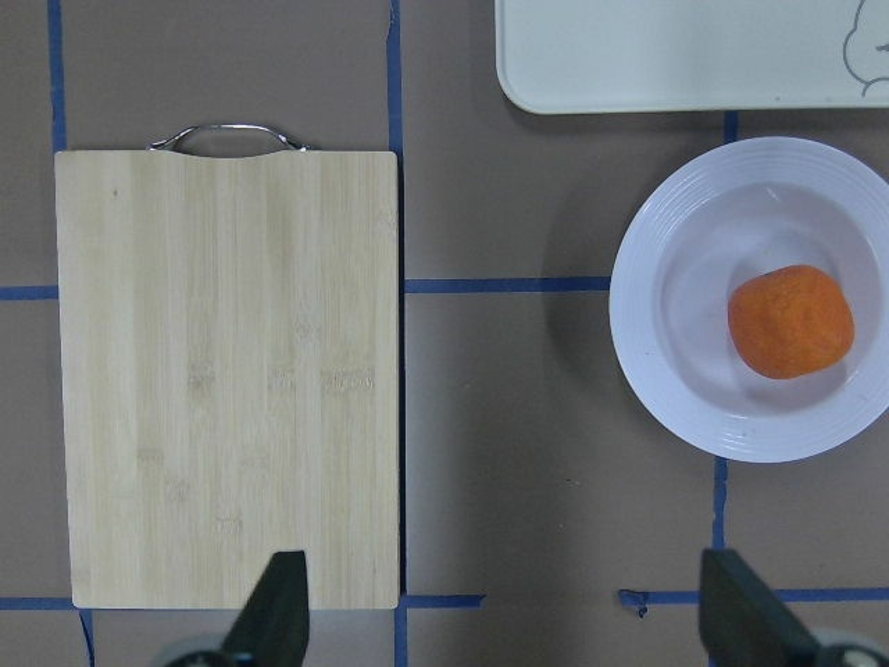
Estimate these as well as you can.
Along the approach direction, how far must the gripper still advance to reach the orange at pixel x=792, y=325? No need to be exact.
24 cm
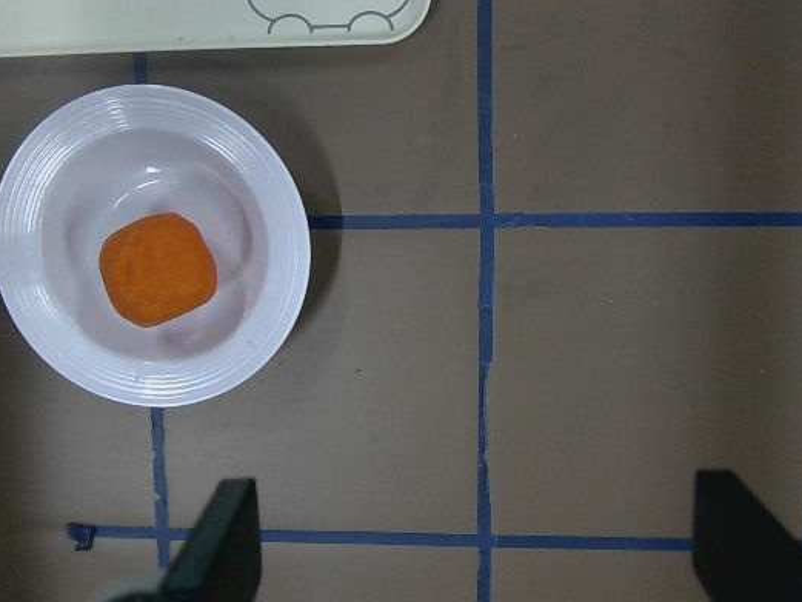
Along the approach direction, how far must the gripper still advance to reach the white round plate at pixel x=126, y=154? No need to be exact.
34 cm
